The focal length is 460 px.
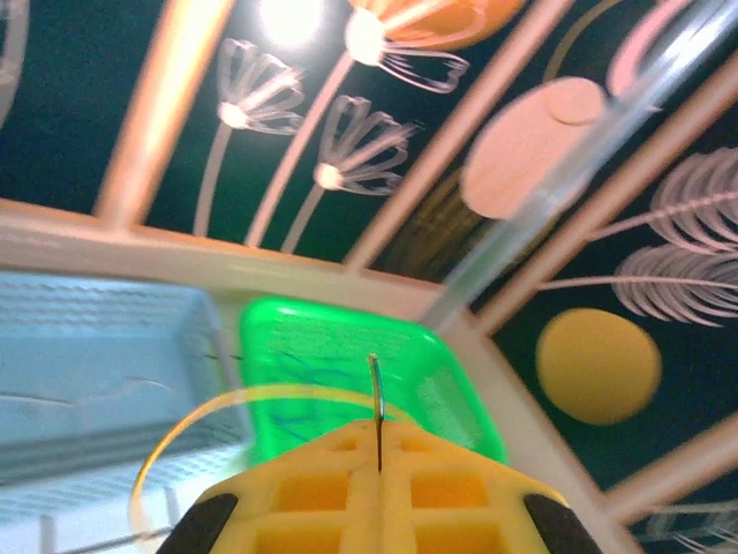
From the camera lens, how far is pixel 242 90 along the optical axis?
46.0 cm

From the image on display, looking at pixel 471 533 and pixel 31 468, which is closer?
pixel 471 533

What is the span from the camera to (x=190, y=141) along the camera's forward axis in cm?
47.6

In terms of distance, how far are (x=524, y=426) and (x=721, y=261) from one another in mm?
382

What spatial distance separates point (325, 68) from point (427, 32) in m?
0.120

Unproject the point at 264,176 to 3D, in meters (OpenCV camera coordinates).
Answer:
(-0.122, -0.124, 0.545)

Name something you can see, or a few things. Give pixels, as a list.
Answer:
- thin cable [375,392]

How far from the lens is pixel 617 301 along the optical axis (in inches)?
27.32

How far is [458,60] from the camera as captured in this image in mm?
536

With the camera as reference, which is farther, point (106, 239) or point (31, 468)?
point (106, 239)

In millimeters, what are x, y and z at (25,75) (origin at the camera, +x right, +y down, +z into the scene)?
(-285, -170, 377)

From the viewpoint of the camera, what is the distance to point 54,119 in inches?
16.11

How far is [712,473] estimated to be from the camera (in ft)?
1.916

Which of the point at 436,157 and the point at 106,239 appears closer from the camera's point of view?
the point at 106,239

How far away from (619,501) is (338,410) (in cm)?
43.0

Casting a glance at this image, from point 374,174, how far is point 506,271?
1.182 ft

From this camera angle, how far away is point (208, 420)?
497 millimetres

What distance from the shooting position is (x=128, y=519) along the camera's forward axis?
0.406m
